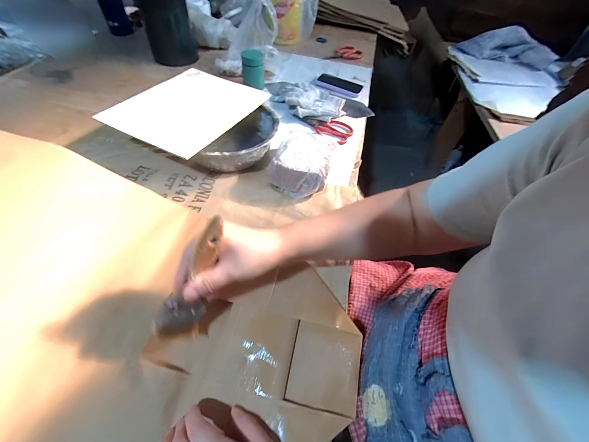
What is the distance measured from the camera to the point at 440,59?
178.4cm

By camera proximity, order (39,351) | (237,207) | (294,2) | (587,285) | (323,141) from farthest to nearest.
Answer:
(294,2), (323,141), (237,207), (39,351), (587,285)

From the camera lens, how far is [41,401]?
247 millimetres

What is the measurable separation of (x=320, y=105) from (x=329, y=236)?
1.680 feet

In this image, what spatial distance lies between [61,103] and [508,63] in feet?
6.401

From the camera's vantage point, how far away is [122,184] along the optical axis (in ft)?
1.396

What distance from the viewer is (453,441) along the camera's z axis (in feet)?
0.711

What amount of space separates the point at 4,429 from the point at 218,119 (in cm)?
59.5

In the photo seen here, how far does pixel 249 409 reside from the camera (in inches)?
11.36

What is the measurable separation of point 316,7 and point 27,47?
215.1 centimetres

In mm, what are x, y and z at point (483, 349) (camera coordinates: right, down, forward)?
(139, 94, 183)

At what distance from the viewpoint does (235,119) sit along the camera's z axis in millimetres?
609

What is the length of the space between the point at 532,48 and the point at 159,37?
5.782 feet

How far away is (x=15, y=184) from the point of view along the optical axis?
36.6 centimetres

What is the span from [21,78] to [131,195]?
0.690m

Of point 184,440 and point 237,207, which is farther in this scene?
point 237,207

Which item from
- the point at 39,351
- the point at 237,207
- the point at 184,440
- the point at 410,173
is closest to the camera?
the point at 184,440

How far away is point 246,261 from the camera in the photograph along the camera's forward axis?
261mm

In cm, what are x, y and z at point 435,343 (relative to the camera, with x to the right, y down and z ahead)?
(15.8, 13.7, 28.0)

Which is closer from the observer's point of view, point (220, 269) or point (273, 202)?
point (220, 269)

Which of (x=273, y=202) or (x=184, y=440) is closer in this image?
(x=184, y=440)

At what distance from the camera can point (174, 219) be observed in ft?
1.424

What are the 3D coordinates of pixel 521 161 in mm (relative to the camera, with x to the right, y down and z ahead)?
(191, -50, 209)
